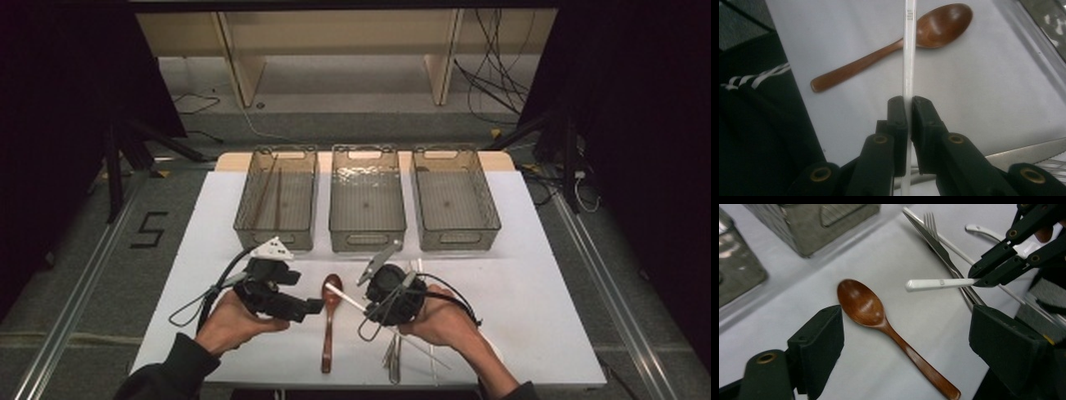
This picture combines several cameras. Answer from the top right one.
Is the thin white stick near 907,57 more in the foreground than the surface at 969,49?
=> Yes
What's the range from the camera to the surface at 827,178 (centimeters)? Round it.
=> About 5 cm
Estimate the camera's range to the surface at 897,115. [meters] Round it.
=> About 0.08 m
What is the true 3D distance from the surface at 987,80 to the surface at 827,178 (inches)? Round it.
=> About 7 in
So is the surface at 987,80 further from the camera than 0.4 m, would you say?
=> No
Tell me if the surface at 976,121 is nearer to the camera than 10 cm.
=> No
